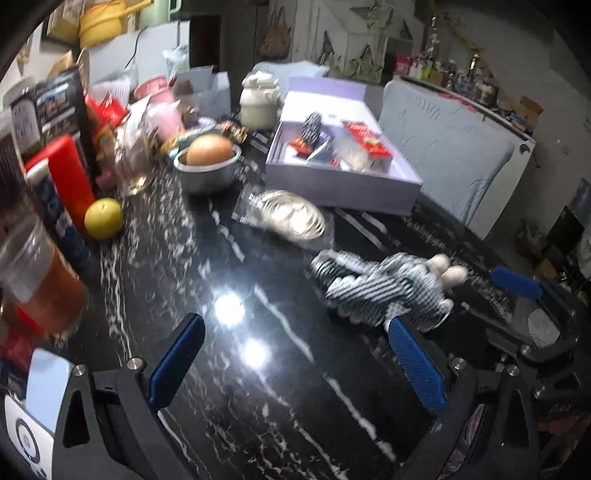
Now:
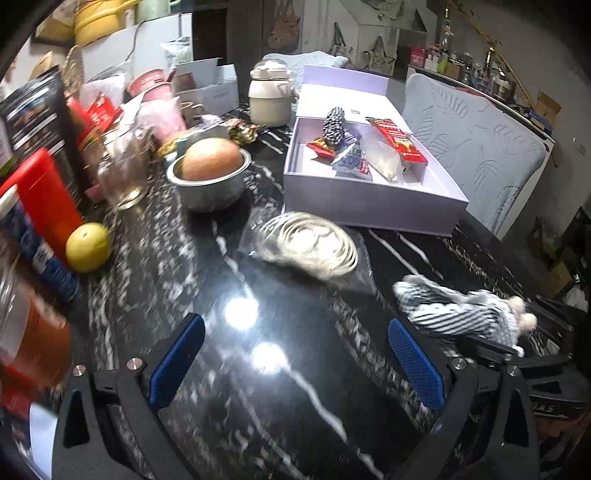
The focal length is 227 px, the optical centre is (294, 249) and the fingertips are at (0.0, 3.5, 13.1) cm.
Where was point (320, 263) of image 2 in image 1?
[292, 228]
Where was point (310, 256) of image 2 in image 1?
[286, 223]
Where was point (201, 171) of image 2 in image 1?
[201, 159]
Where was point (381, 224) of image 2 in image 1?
[349, 204]
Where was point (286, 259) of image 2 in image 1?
[267, 224]
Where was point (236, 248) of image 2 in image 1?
[229, 217]
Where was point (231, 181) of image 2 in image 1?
[224, 170]
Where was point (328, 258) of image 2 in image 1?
[300, 225]
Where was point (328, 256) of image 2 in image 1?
[301, 224]
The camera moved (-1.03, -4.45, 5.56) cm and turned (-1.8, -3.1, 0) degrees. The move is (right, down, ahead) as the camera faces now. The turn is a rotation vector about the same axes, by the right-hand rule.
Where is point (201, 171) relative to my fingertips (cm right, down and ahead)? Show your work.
Match in image 1: (201, 159)
Lens distortion: too large to triangulate
Depth ≈ 21.0 cm
Right of the camera ≈ -9.6 cm
Down from the camera ≈ -8.1 cm
Offset = (right, down, depth) - fingertips = (-9.6, -8.1, 21.0) - (0.0, 3.5, 13.1) = (-9.6, -11.6, 7.9) cm
Between the fingers? no
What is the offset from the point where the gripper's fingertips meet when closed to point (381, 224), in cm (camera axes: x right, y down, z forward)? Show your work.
Match in image 1: (349, 204)
Lens distortion: small
Corrected for the turn = (349, 204) rotated by (1.8, 3.1, 0) degrees = (363, 196)
Disparity in y = 196 - 224 = -28 px
Pixels from centre = 196 - 249 = -53 px
Depth = (focal length × move down - pixels from centre × move ahead) / disparity = (227 × (-4.45) - (-53) × 5.56) / (-28) = (-1010.15 - (-294.68)) / (-28) = -715.47 / (-28) = 25.6 cm
Right of the camera ≈ 10.3 cm
Down from the camera ≈ -3.0 cm
Offset = (right, down, depth) - fingertips = (10.3, -3.0, 25.6) - (0.0, 3.5, 13.1) = (10.3, -6.5, 12.5) cm
Between the fingers? no
